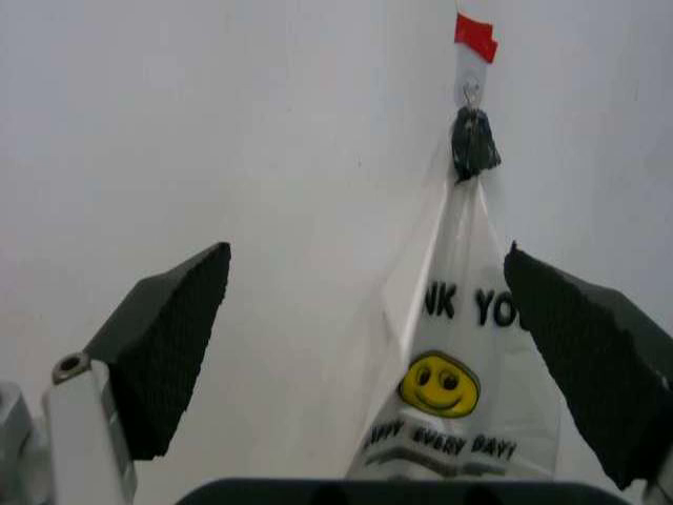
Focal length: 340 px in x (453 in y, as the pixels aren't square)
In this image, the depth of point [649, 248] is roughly 51.4 centimeters.
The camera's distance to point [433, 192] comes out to 41.2 centimeters.
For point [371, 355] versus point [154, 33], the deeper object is point [371, 355].
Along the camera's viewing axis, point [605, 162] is 47.5 centimeters out.
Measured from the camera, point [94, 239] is 33.9 centimeters away.
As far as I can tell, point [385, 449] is 44.2 centimeters from the camera.
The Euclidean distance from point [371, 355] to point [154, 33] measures 34.9 centimeters.
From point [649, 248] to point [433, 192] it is 37.4 centimeters.
